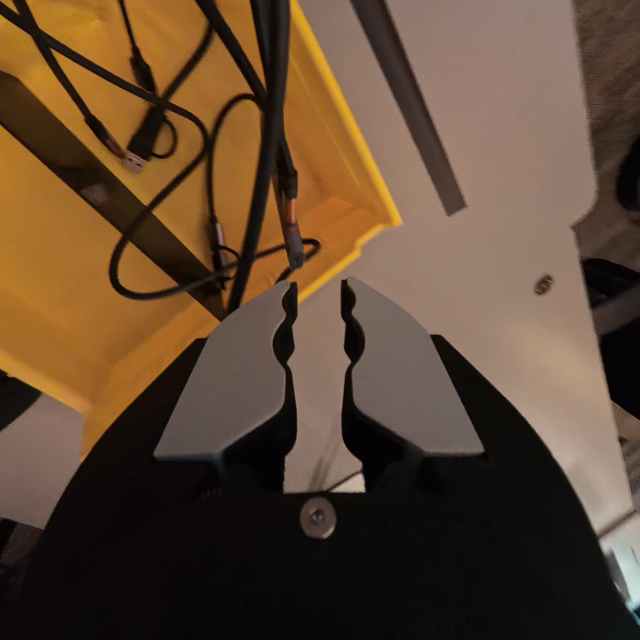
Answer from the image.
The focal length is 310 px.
### What is the distance between the camera and the pale table seen at (472, 134)?
29.1 cm.

### Estimate how far from the lens the dark divider strip seen at (74, 170) is.
17.9 cm.

### Please report the distance between the lens and the yellow bin seen at (337, 158).
21.1 cm.

### Which is further into the scene, the point at (597, 214) or the point at (233, 261)?
The point at (597, 214).

### How far off is the point at (596, 20) from whoever took this picture?
92.8 cm.

